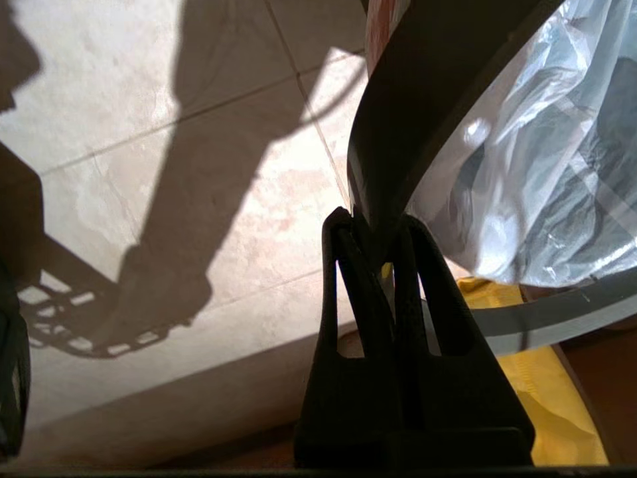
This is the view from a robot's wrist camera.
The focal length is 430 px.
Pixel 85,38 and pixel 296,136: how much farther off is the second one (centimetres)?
Around 9.9 centimeters, I think.
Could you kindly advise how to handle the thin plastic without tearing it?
Grip it gently and pull slowly
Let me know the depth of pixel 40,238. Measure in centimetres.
Maybe 51.5 centimeters.
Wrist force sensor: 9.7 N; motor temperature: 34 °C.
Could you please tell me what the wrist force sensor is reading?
9.7 N
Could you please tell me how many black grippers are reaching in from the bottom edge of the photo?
Just one
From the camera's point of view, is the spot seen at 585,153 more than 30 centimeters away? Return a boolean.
False
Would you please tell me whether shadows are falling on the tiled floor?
Yes, there are dark shadows on the tiled floor.
